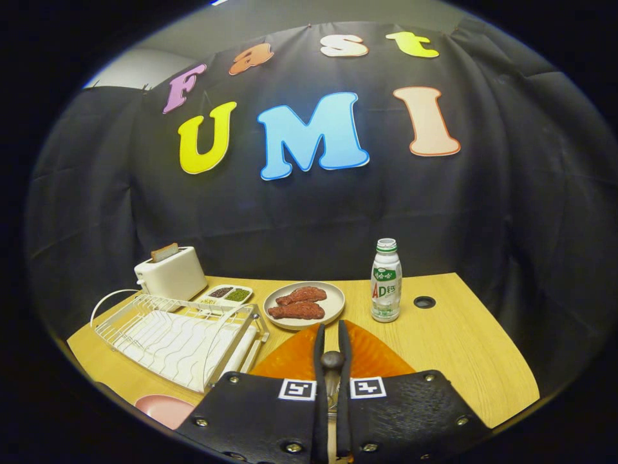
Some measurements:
In terms of depth, which comes first from the camera: the white toaster at (171, 274) or the milk bottle at (387, 280)?
Answer:
The milk bottle.
Less than 28 cm between the lens and the small sectioned tray at (226, 295)? (Y/N)
Answer:
N.
Tell me the distance from the viewpoint to the wooden table at (469, 348). Give it in centimeters.
Answer:
22.6 cm.
How far is the orange ribbed basket at (295, 361) from where the picture was taken? Give it in centimeters.
Answer:
8.6 cm.
Between point (394, 238) and the beige plate at (334, 301), which is at greater depth?
Answer:
Point (394, 238).
Between point (372, 188) and the spoon at (332, 361), what's closest to the camera?
Answer:
The spoon at (332, 361).
